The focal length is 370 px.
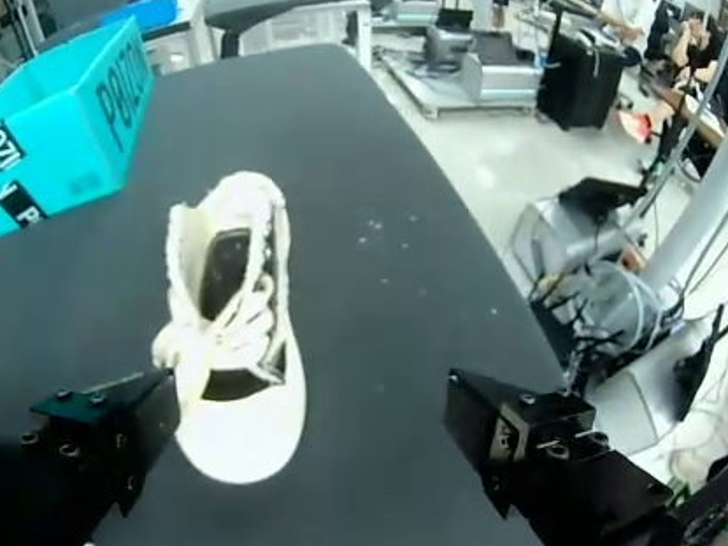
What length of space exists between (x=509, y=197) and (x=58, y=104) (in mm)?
1529

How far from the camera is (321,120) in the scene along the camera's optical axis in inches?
19.06

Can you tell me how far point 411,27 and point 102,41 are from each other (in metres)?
2.839

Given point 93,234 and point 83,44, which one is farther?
point 83,44

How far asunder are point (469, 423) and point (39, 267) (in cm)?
46.7

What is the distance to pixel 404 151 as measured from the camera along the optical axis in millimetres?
441

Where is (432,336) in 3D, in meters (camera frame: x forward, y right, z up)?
(0.296, 0.056, -0.051)

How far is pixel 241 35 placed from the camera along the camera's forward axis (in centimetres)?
112.2

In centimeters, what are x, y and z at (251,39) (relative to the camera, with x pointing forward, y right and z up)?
(117.0, -40.5, 89.3)

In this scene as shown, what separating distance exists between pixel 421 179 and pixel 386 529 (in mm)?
345

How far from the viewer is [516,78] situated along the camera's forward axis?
1719 mm

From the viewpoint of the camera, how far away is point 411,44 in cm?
242.5

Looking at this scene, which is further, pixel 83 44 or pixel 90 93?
pixel 83 44

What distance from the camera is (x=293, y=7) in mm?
1043

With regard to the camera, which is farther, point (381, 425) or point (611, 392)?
point (611, 392)

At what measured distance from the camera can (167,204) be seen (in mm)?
379

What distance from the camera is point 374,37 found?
8.319ft
